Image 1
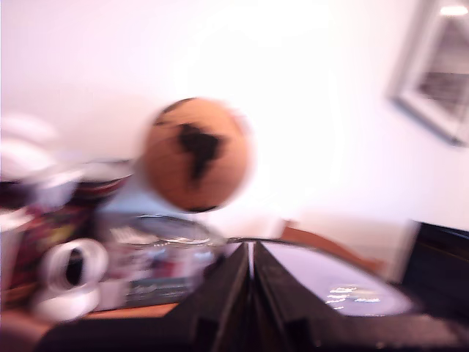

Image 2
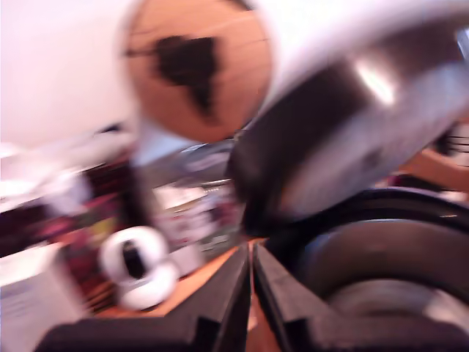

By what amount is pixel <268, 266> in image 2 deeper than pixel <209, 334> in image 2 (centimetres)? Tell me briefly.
Depth difference is 4.2 cm.
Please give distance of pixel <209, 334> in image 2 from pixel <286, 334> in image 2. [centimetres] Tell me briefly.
1.8 cm
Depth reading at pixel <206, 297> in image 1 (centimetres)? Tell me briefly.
I'd estimate 8.9 cm.
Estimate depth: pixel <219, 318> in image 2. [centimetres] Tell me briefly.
Close to 7.8 cm.
